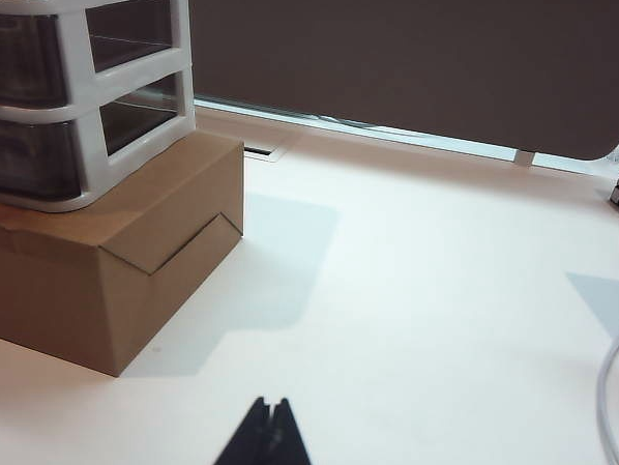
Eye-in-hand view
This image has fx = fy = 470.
Looking at this photo, what's the depth of point (224, 153)? Round it. -> About 14 inches.
Which is the closer of the two, point (576, 347) or point (111, 428)? -> Point (111, 428).
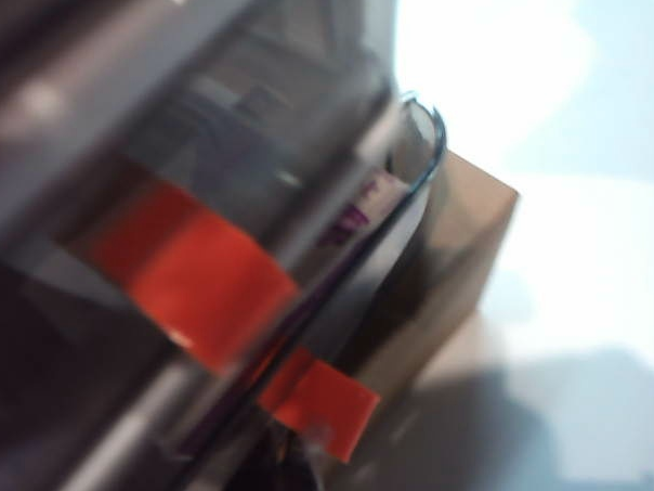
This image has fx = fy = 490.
Looking at this photo, what's the depth of point (573, 372)? Round it. -> About 8 inches.
Which is the closer of the two, point (521, 382) or point (387, 324)? -> Point (387, 324).
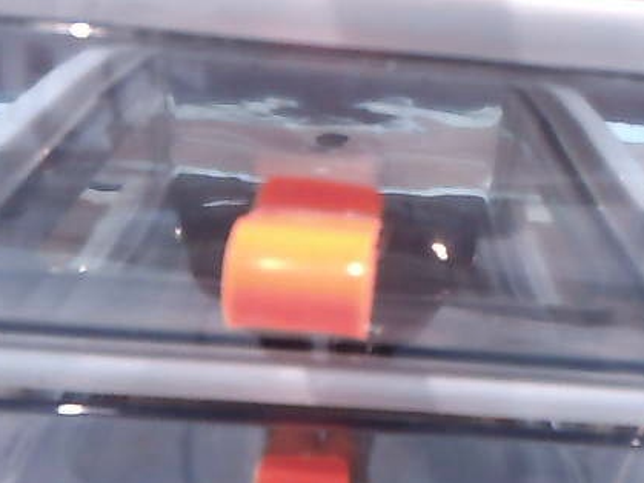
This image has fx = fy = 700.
Looking at this photo, what's the depth of point (197, 394)? Round it. -> About 4 inches.
